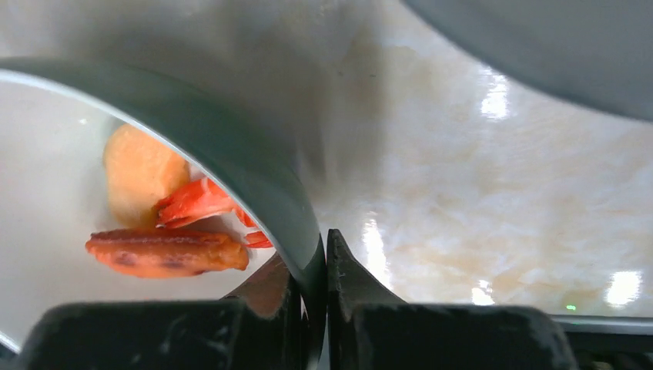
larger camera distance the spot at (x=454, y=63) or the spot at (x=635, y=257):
the spot at (x=635, y=257)
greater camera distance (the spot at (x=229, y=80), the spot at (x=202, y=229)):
the spot at (x=202, y=229)
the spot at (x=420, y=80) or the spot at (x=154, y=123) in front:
the spot at (x=154, y=123)
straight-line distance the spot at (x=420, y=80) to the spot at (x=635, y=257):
5.2 inches
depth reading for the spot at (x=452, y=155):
5.6 inches
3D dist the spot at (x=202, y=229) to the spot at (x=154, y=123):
4.0 inches
